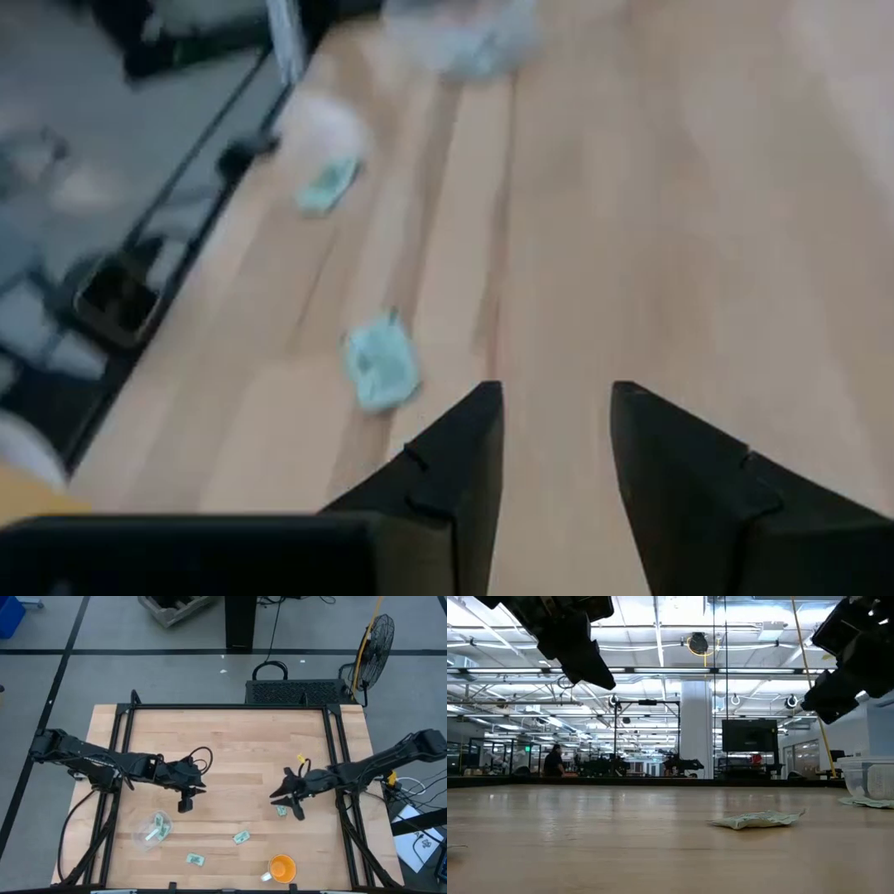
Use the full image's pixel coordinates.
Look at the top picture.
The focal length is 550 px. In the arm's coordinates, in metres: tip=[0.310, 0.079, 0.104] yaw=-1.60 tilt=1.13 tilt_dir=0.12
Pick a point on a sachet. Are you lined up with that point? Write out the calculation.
Sachet: at (380, 362)
Where the gripper would land if it went straight down: (629, 572)
Gap right in the picture ≈ -0.106 m
Gap up in the picture ≈ 0.108 m
Picture right, in the arm's axes = (cos(yaw), sin(yaw)) = (cos(-1.60), sin(-1.60)) = (-0.029, -1.000)
Picture up, in the arm's axes = (-sin(yaw), cos(yaw)) = (1.000, -0.029)
Move = gap right × picture right + gap up × picture up = -0.106 × (-0.029, -1.000) + 0.108 × (1.000, -0.029) = (0.111, 0.103) m
Goal = tip + move = (0.310, 0.079) + (0.111, 0.103) = (0.421, 0.182) m
Distance to move = √(0.111² + 0.103²) = 0.151 m
Lined up (within 0.02 m)? 0.151 ≥ 0.02, so no
